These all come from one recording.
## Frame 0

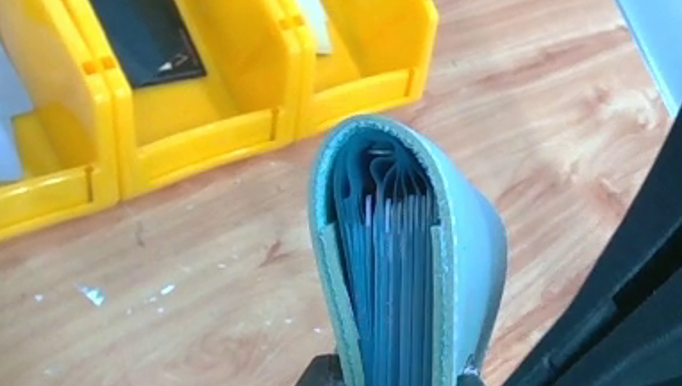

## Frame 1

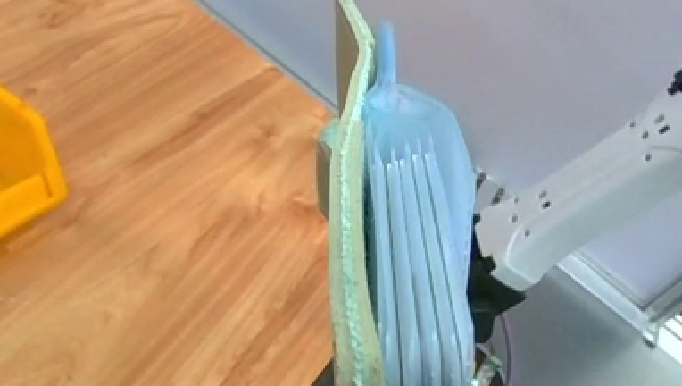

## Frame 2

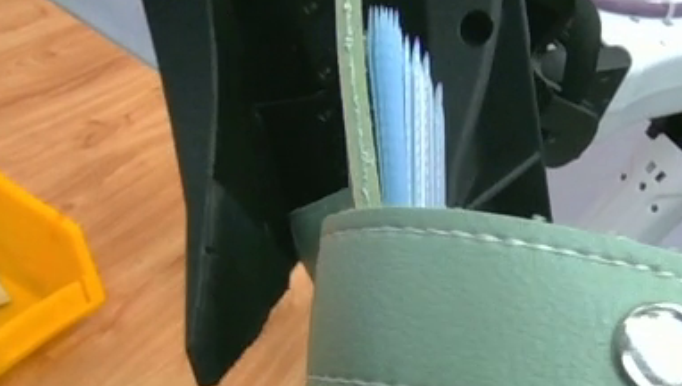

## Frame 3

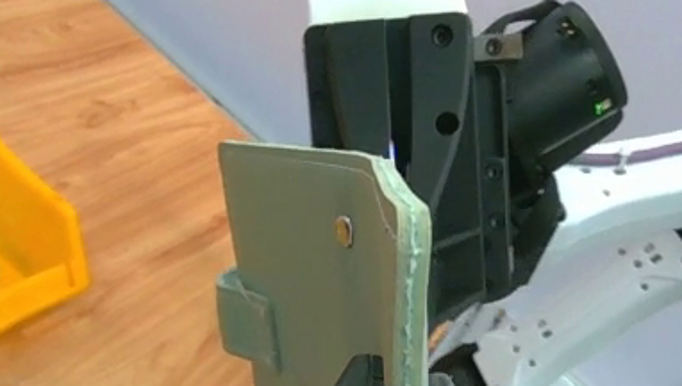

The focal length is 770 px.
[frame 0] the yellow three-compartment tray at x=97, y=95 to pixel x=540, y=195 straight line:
390 millimeters
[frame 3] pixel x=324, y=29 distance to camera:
279 millimeters
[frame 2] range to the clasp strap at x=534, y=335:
76 millimeters
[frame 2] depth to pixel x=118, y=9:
1066 millimeters
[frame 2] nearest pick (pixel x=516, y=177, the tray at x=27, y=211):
Pixel x=516, y=177
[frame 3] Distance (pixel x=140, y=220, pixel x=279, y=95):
321 millimeters
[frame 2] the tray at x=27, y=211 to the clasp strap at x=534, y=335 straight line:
607 millimeters
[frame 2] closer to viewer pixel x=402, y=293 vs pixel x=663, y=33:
Pixel x=402, y=293
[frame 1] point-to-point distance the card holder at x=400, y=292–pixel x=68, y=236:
602 millimeters
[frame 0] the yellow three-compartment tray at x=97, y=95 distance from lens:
392 millimeters
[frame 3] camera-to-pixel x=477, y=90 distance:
290 millimeters
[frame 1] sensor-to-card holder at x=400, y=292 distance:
85 millimeters
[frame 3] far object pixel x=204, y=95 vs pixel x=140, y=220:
Pixel x=204, y=95
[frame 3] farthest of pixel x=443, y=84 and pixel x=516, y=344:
Pixel x=516, y=344
